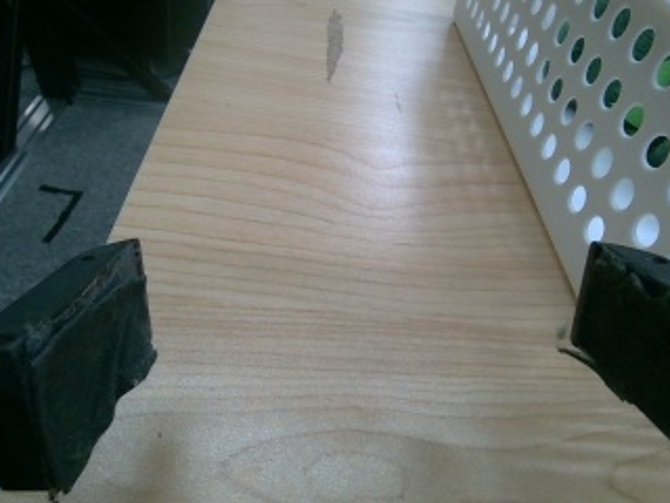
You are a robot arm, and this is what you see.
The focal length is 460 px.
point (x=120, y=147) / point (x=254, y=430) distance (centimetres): 117.7
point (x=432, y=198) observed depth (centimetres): 18.0
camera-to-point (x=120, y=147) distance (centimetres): 112.0
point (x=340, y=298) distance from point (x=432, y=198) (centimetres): 6.4
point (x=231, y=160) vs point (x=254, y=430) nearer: point (x=254, y=430)
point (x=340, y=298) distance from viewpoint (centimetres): 14.1
